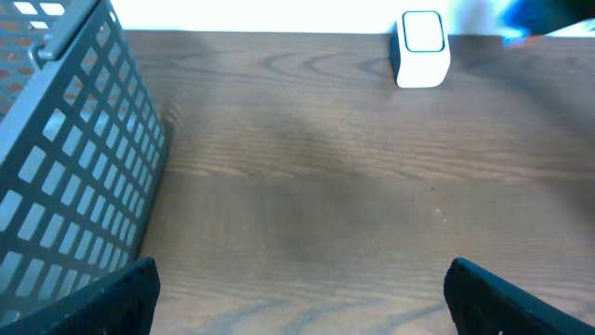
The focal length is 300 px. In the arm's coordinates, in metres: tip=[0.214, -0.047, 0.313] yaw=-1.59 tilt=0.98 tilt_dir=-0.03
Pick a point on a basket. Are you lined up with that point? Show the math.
Basket: pixel (84, 147)
Spot straight below the gripper: (292, 324)
Error right in the picture ≈ -0.193 m
Error up in the picture ≈ 0.131 m
Picture right, in the arm's axes = (cos(yaw), sin(yaw)) = (cos(-1.59), sin(-1.59)) = (-0.019, -1.000)
Picture up, in the arm's axes = (-sin(yaw), cos(yaw)) = (1.000, -0.019)
Move = error right × picture right + error up × picture up = -0.193 × (-0.019, -1.000) + 0.131 × (1.000, -0.019) = (0.135, 0.191) m
New position = tip + move = (0.214, -0.047) + (0.135, 0.191) = (0.349, 0.144) m
Length of the move = √(0.135² + 0.191²) = 0.234 m
Lined up (within 0.02 m)? 0.234 ≥ 0.02, so no
